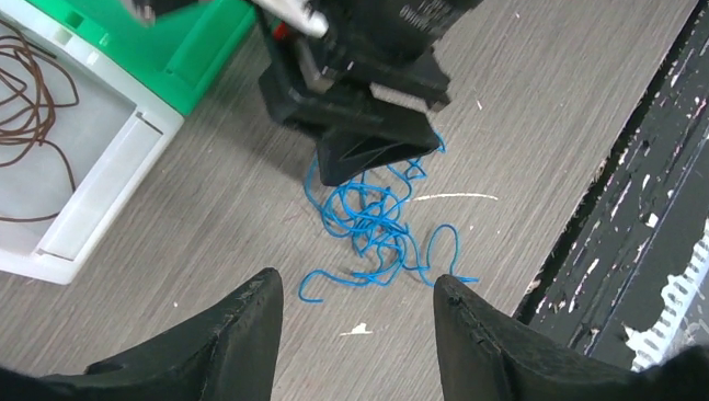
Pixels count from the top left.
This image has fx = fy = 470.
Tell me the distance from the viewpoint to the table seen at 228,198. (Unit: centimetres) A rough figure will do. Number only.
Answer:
32
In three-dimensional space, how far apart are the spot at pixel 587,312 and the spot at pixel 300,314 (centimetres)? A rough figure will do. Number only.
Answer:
23
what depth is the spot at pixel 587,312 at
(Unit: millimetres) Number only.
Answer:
378
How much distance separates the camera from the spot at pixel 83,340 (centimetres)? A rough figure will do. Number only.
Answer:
30
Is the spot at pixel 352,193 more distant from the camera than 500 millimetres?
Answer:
No
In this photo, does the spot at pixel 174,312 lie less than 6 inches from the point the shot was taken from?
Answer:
No
